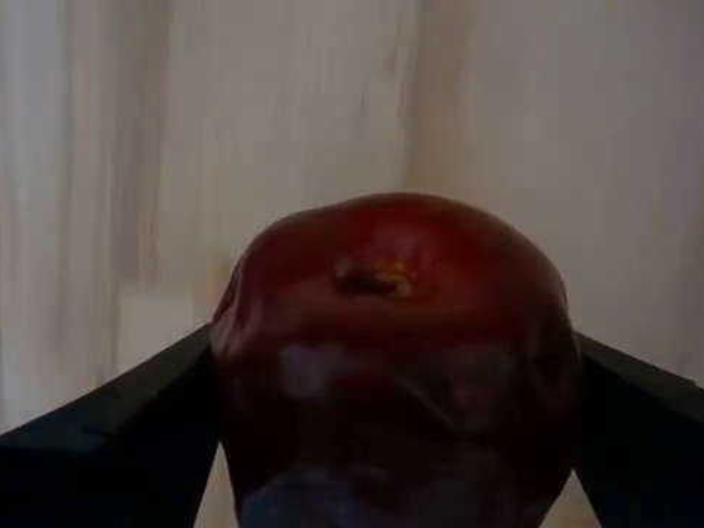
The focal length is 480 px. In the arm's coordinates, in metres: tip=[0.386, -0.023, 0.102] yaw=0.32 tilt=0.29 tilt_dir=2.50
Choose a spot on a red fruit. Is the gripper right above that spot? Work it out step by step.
Red fruit: pixel (382, 404)
Going straight down, the gripper lands at: (395, 351)
Gap right in the picture: about 0.001 m
Gap up in the picture: about 0.001 m
Picture right, in the arm's axes = (cos(yaw), sin(yaw)) = (cos(0.32), sin(0.32)) = (0.949, 0.315)
Picture up, in the arm's axes = (-sin(yaw), cos(yaw)) = (-0.315, 0.949)
Move = gap right * picture right + gap up * picture up = 0.001 * (0.949, 0.315) + 0.001 * (-0.315, 0.949) = (0.001, 0.001) m
Target = tip + move = (0.386, -0.023) + (0.001, 0.001) = (0.387, -0.022) m
Length of the move = sqrt(0.001^2 + 0.001^2) = 0.001 m
Lined up (within 0.02 m)? 0.001 < 0.02, so yes
